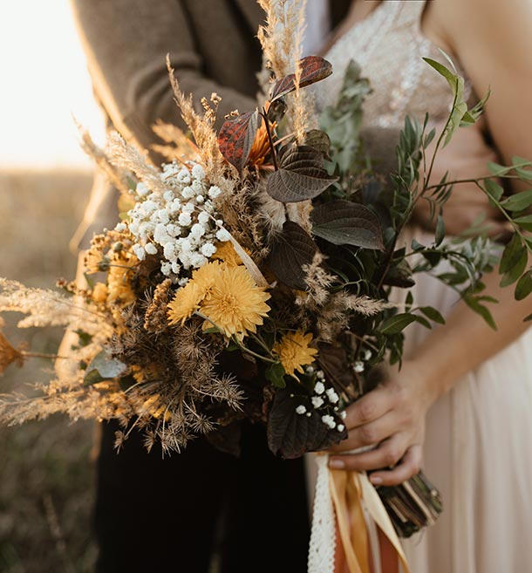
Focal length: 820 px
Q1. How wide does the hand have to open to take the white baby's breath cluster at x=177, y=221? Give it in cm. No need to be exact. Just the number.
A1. 9

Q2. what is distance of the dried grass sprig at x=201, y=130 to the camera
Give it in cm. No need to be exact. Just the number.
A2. 69

